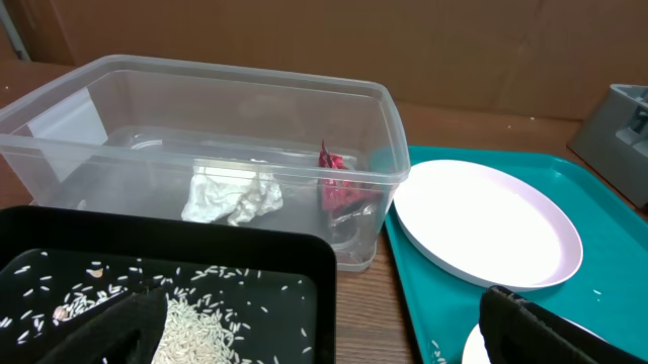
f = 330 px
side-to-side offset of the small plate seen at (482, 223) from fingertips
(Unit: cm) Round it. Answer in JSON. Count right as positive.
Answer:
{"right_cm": 17}
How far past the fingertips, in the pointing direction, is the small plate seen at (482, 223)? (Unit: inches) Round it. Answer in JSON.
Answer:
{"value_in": 9}
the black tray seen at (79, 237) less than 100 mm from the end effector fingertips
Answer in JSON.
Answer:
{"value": false}
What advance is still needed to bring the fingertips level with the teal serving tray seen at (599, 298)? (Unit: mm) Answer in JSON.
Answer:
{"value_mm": 149}
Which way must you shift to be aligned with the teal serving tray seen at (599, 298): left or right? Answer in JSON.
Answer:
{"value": "right"}
